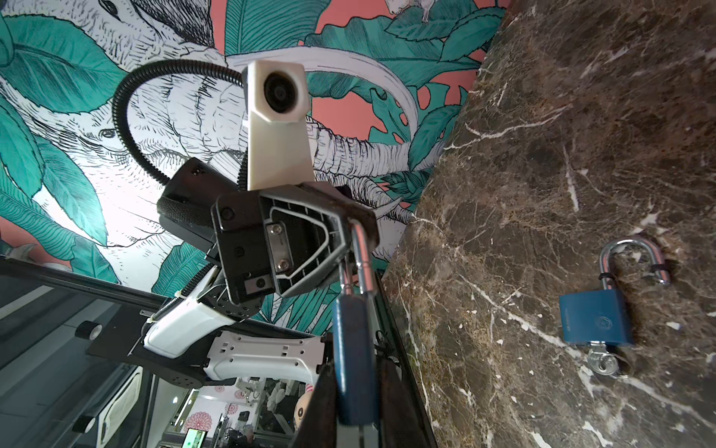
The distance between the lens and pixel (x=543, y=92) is 14 inches.
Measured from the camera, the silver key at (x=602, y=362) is 8 inches away.
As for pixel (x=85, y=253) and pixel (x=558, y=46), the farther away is pixel (x=85, y=253).
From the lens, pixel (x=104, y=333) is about 29 inches away.
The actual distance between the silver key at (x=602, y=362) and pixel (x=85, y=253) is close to 40 inches.
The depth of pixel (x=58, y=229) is 25 inches.
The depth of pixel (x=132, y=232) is 25 inches.
